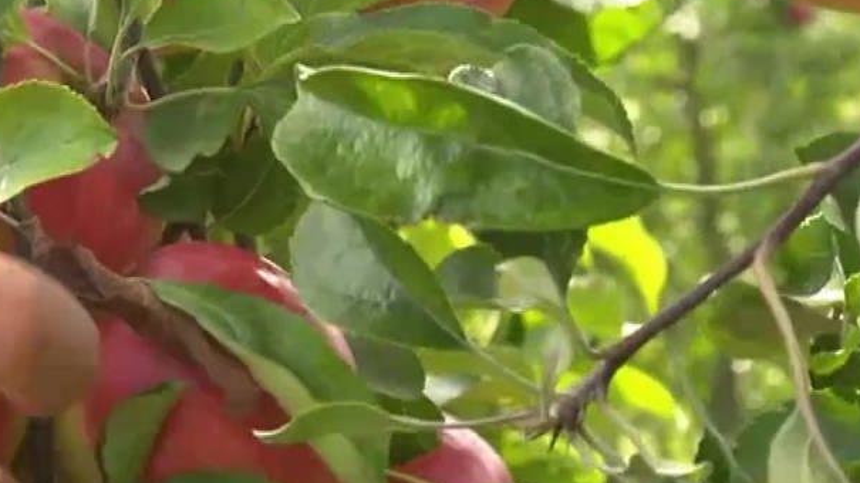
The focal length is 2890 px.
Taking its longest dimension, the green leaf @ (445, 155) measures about 81 millimeters.
